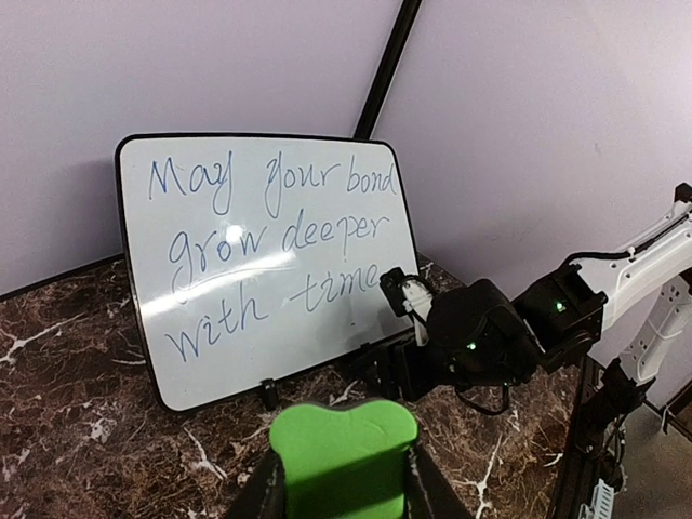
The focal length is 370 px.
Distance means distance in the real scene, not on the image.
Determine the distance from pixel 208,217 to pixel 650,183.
About 30.4 inches
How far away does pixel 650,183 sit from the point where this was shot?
About 21.0 inches
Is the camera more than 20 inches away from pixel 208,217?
Nope
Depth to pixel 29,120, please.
About 12.3 inches
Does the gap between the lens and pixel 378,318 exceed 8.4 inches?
Yep
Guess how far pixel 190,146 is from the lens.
About 14.8 inches
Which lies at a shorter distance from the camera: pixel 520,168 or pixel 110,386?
Pixel 110,386
